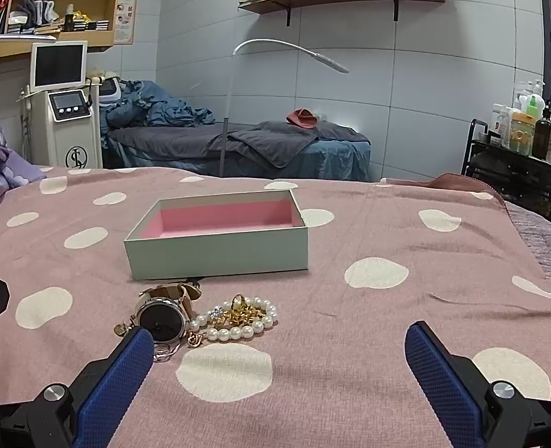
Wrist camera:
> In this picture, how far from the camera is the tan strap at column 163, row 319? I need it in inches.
Roughly 8.9 in.
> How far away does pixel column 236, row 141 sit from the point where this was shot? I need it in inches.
Estimated at 43.5 in.
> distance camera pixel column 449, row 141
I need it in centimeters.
124.6 cm, roughly.
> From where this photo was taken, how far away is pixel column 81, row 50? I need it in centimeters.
The depth is 135.4 cm.
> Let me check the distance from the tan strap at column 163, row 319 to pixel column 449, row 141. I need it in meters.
1.419 m or so.
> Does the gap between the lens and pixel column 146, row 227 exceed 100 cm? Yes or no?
no
